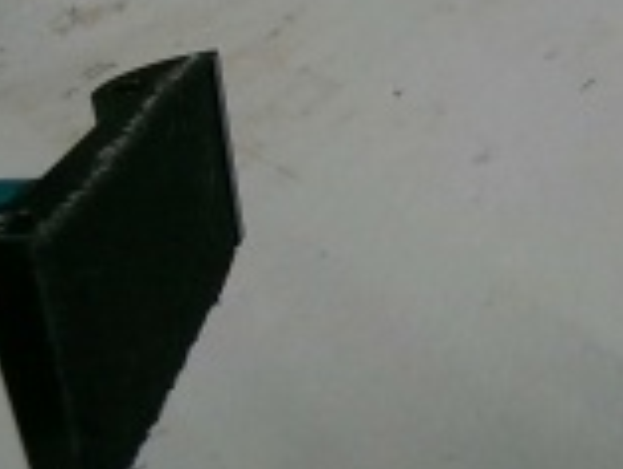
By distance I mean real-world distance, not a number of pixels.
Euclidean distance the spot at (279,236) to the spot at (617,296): 6.8 centimeters
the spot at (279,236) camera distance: 17.8 centimeters
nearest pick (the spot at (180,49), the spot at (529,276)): the spot at (529,276)
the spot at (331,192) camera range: 18.3 centimeters
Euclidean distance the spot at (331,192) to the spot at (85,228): 10.7 centimeters
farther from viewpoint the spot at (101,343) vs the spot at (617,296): the spot at (617,296)
